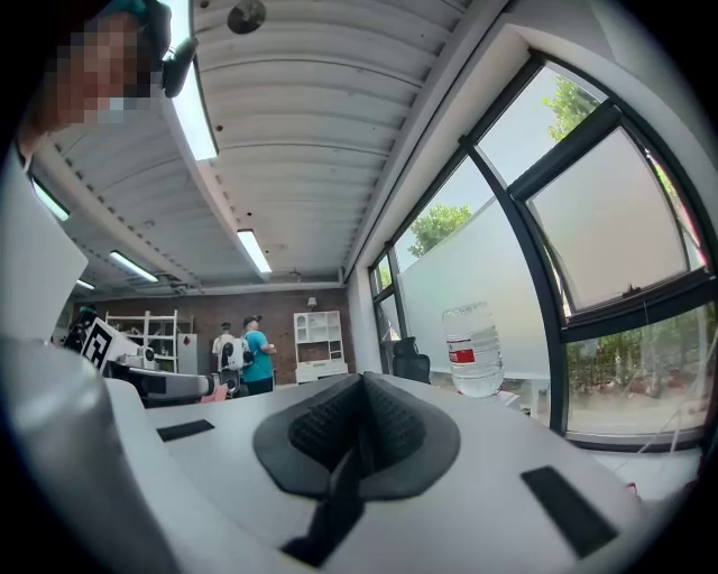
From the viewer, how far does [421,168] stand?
1.45 metres

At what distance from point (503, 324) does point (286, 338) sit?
436.1 centimetres

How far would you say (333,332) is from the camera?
4.35m

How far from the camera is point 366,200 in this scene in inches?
90.09

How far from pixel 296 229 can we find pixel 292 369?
333.1 centimetres

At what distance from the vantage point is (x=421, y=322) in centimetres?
213.3

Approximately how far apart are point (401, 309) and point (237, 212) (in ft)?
9.36

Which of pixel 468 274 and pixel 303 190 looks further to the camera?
pixel 303 190

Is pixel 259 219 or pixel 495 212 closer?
pixel 495 212

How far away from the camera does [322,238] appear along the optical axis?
307.3cm

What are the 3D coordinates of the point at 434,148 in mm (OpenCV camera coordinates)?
(677, -1293, 1219)

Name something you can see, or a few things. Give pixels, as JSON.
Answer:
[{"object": "cloth", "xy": [334, 508]}]

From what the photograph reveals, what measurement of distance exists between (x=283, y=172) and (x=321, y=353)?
3.93 m

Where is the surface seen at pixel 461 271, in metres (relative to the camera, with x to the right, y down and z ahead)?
(0.952, -0.166, 1.462)

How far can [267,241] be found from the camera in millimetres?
2877

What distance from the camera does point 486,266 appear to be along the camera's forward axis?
46.94 inches

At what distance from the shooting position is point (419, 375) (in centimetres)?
126.5

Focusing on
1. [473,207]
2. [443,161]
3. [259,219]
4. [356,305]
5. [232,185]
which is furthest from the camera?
[356,305]
